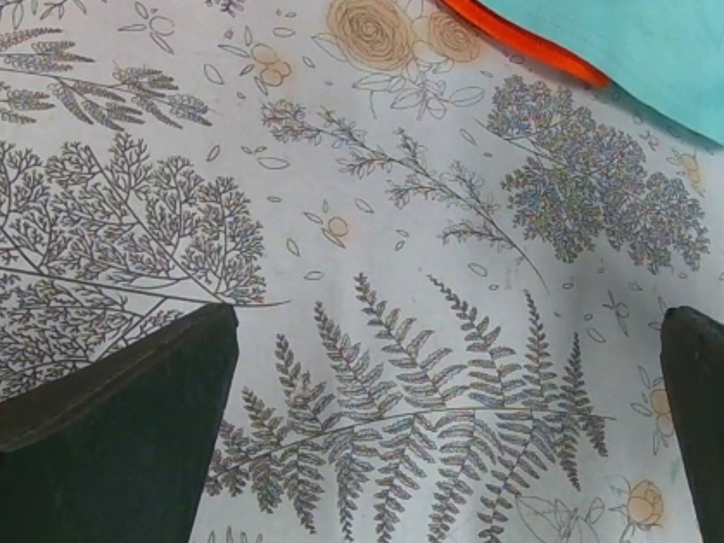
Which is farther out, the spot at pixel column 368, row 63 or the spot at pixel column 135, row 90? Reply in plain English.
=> Of the two, the spot at pixel column 368, row 63 and the spot at pixel column 135, row 90, the farther is the spot at pixel column 368, row 63.
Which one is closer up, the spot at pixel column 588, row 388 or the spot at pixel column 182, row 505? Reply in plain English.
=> Checking the spot at pixel column 588, row 388 against the spot at pixel column 182, row 505, the one with less depth is the spot at pixel column 182, row 505.
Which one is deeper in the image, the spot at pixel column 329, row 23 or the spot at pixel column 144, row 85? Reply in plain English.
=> Checking the spot at pixel column 144, row 85 against the spot at pixel column 329, row 23, the farther from the camera turns out to be the spot at pixel column 329, row 23.
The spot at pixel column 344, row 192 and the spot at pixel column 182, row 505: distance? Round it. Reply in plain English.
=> Straight-line distance, the spot at pixel column 344, row 192 to the spot at pixel column 182, row 505: 16 centimeters.
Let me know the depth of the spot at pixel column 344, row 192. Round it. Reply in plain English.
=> The range from the camera to the spot at pixel column 344, row 192 is 28 centimeters.
